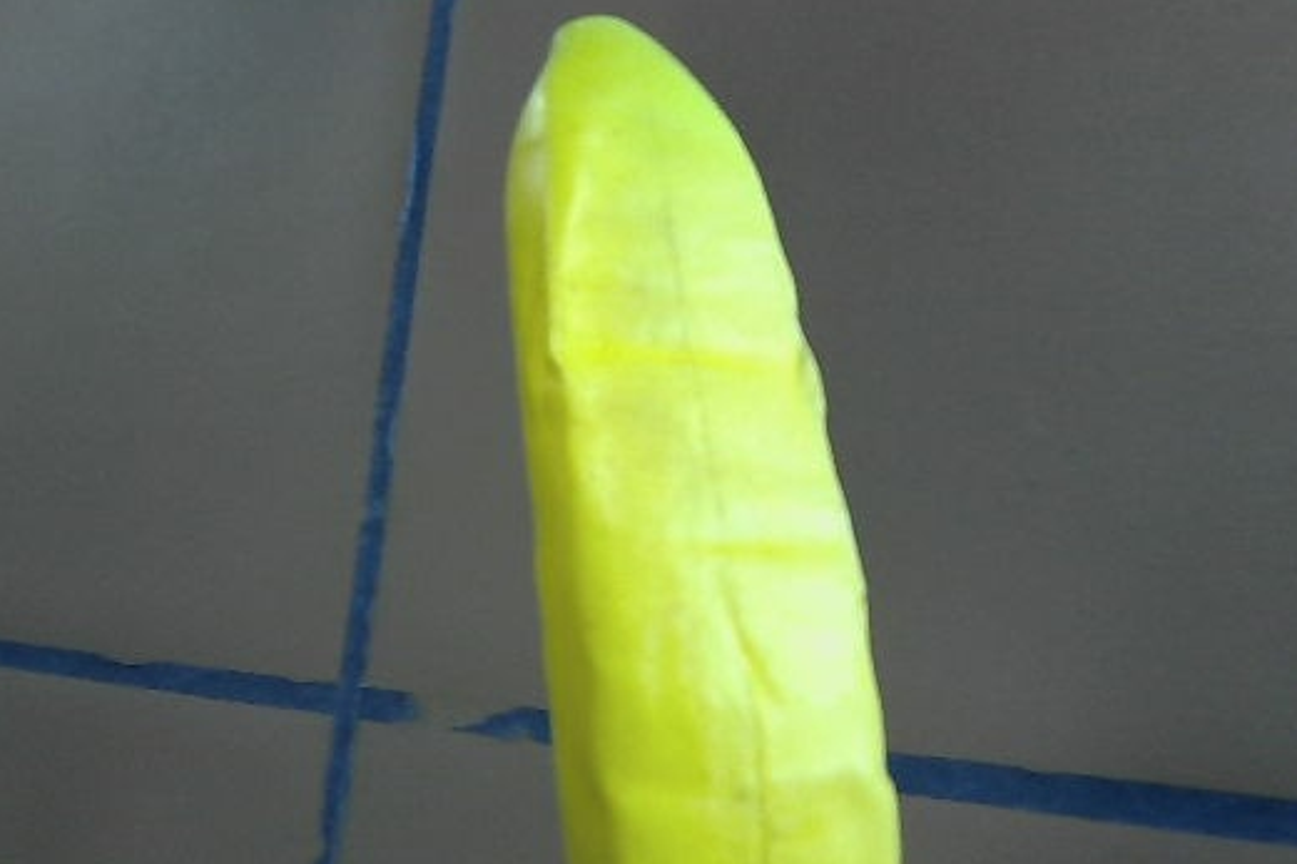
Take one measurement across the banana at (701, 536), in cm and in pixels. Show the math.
Actual size ≈ 3.3 cm
Endpoints: (536, 553), (848, 521)
Apparent size = √((848 − 536)² + (553 − 521)²) = 314 px
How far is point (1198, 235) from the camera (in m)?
0.290
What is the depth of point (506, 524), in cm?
35.5
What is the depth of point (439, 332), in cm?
38.3
